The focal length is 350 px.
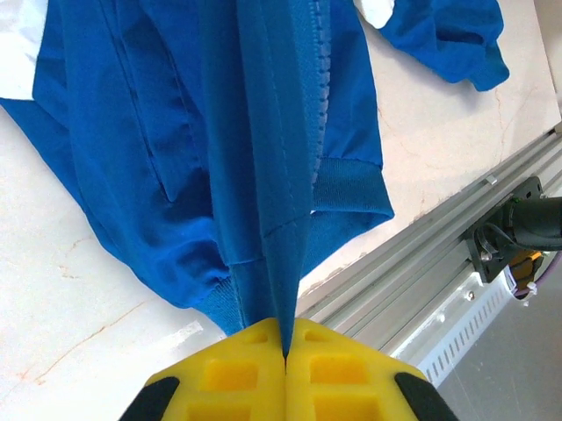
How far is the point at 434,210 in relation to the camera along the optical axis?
369mm

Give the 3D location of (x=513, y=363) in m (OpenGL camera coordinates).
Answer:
(0.294, -0.195, -0.434)

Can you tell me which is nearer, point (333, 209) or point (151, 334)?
point (151, 334)

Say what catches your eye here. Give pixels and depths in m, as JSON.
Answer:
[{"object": "hem", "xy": [347, 184], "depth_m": 0.270}]

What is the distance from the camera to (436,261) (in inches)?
14.41

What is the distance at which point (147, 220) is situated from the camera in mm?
180

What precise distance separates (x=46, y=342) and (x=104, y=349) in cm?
2.9

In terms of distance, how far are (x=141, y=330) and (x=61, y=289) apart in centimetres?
5.1

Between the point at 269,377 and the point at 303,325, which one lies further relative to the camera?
the point at 303,325

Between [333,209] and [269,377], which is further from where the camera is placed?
[333,209]

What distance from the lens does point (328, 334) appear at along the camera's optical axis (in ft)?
0.27

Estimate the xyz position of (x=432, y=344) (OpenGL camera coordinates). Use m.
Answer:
(0.155, -0.138, -0.352)

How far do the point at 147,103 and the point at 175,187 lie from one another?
0.149ft

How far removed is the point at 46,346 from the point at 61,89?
13.4cm

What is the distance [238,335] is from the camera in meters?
0.08

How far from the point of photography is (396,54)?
1.158 ft

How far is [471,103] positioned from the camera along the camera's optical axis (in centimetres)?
42.3

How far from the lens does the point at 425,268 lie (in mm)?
355
